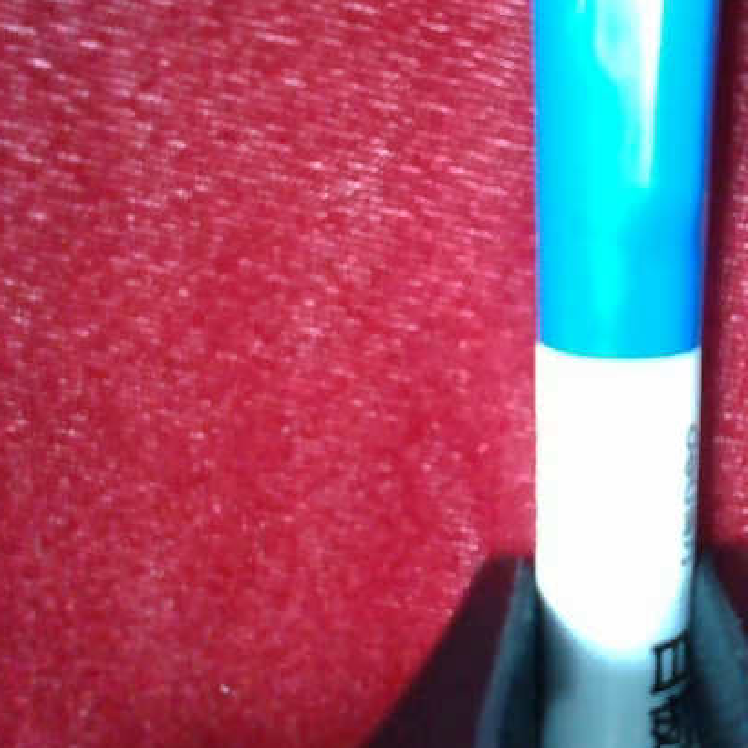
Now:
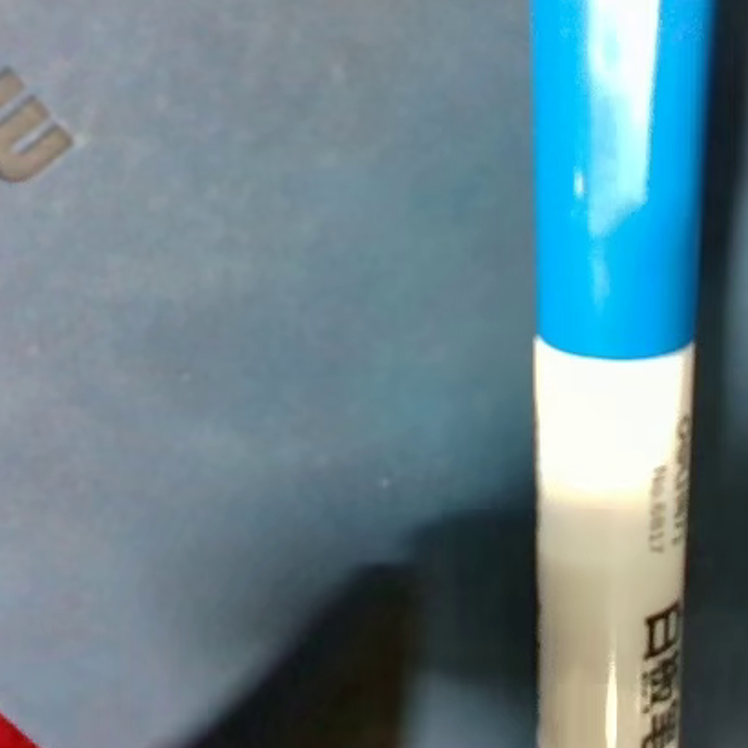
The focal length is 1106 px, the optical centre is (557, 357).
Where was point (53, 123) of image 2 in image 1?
out of view
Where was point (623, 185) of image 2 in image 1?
moved
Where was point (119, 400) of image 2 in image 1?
out of view
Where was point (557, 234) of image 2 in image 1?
moved
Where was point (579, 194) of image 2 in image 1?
moved
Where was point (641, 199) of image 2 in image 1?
moved
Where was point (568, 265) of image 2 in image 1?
moved
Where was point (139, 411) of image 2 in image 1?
out of view
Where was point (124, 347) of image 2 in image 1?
out of view
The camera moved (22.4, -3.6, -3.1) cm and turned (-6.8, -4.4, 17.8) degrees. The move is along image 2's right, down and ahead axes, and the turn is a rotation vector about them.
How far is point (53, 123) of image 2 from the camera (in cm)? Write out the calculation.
Match in image 1: out of view, so can't triangulate
Depth by eye: about 11.1 cm
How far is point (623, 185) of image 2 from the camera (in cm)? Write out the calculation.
Match in image 1: it moved, so can't triangulate
Depth by eye: about 9.3 cm
